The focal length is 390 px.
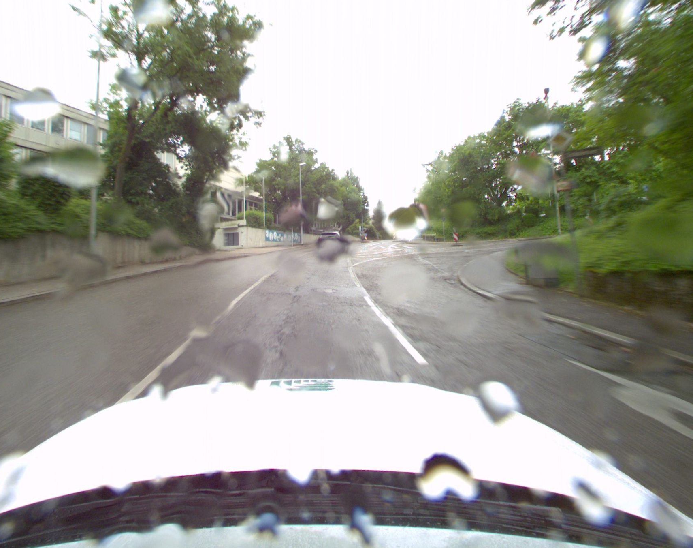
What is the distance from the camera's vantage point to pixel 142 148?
75.3 feet

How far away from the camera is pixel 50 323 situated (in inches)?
245

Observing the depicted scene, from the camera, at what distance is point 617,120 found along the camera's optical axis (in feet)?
49.4

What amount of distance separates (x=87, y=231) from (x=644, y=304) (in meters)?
16.0

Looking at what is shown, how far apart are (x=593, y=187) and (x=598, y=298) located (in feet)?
109

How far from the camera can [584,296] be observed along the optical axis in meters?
9.16

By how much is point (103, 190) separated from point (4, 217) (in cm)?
1179

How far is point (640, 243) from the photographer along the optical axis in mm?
8375

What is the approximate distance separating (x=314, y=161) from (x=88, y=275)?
46718 millimetres

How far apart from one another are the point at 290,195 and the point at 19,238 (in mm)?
45752

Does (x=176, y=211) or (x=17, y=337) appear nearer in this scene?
(x=17, y=337)

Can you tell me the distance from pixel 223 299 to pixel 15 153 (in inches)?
294

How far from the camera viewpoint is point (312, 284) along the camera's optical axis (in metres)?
12.0

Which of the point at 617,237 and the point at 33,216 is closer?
the point at 617,237

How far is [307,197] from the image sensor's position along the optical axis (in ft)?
169

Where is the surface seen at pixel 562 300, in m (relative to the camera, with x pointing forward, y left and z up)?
(9.19, -4.49, -0.48)

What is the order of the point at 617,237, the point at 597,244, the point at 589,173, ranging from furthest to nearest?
the point at 589,173, the point at 597,244, the point at 617,237

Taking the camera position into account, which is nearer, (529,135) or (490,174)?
(490,174)

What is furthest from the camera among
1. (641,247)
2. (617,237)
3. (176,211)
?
(176,211)

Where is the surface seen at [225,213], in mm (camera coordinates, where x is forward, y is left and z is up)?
(55402, 18107, 8748)

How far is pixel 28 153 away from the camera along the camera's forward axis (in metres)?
11.3

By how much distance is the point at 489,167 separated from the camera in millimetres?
40682

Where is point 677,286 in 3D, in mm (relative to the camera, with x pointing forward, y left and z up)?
(7135, -5212, -135)
